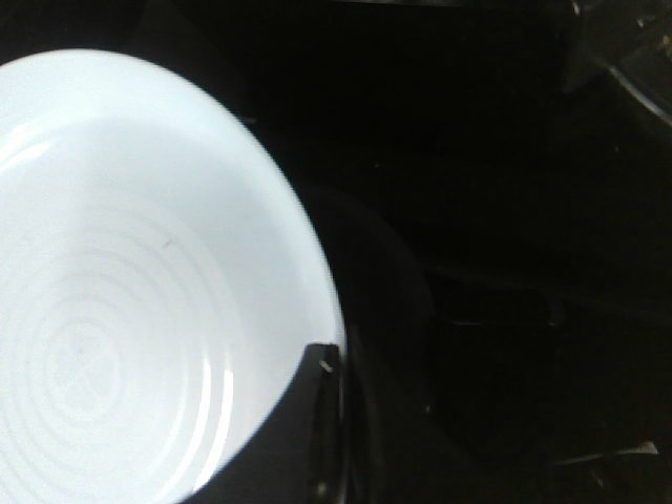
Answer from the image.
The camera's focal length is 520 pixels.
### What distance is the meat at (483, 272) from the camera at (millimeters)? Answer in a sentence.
No meat in view, so I can't say.

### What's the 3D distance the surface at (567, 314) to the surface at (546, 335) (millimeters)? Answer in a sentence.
A straight line from the surface at (567, 314) to the surface at (546, 335) would be 10 millimetres long.

